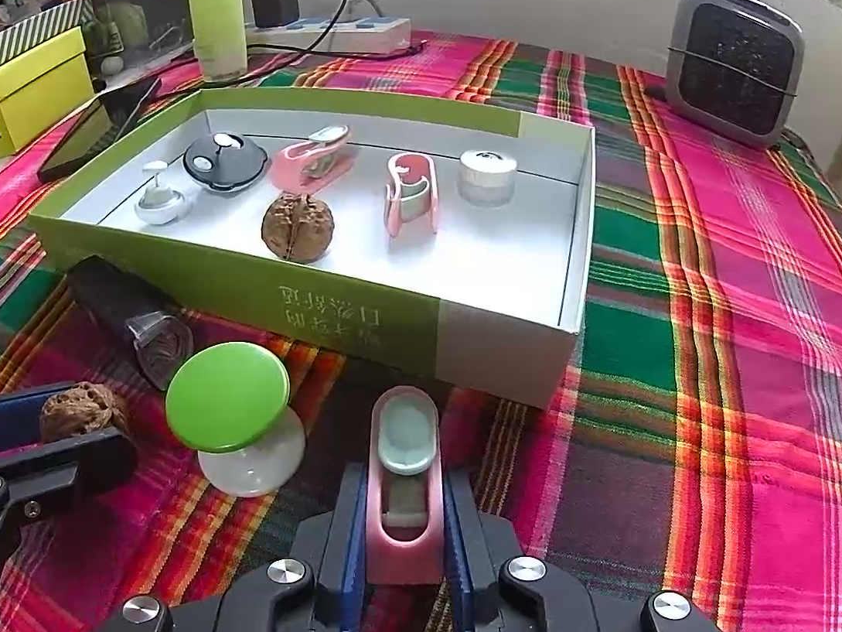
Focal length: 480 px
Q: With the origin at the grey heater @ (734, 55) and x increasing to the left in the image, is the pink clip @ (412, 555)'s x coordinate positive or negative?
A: positive
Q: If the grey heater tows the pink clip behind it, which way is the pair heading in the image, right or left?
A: right
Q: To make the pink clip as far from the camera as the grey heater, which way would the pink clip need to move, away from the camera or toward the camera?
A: away from the camera
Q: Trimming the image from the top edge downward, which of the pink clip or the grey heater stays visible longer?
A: the pink clip
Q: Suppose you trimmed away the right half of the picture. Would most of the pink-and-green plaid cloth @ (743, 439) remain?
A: no
